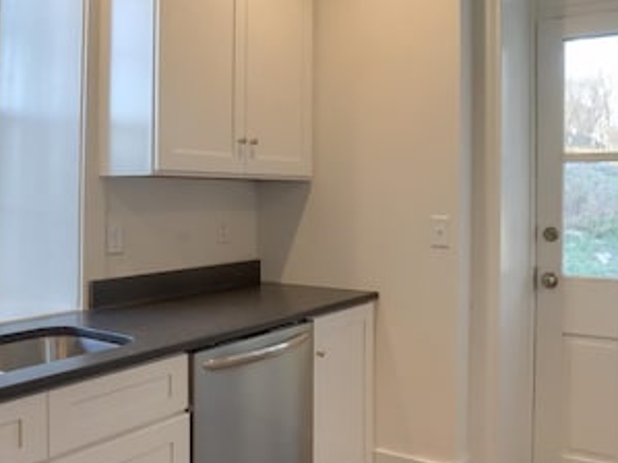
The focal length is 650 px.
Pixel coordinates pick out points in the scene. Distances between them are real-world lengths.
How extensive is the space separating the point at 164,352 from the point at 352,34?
1.63 m

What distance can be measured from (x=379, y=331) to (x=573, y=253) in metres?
0.92

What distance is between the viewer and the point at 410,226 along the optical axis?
2639 millimetres

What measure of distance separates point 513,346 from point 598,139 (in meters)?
0.95

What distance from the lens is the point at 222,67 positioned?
7.76 ft

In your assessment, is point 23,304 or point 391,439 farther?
point 391,439

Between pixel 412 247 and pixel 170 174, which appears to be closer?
pixel 170 174

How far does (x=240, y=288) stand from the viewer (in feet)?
9.50

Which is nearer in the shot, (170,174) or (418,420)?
(170,174)

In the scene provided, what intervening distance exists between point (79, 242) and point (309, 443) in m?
1.06

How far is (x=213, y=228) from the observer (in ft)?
9.29

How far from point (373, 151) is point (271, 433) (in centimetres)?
121

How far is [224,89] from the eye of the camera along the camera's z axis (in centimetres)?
238

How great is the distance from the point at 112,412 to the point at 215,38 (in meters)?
1.35

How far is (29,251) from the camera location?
2.35m

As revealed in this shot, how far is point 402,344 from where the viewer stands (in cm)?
268

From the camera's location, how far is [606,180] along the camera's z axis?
274 cm

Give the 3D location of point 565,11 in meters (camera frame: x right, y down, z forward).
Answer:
(1.12, -0.96, 2.79)

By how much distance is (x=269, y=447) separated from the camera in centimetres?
213

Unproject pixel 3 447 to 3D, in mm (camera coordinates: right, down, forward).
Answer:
(-651, 458, 1414)

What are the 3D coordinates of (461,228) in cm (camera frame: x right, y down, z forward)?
(60, -1, 255)
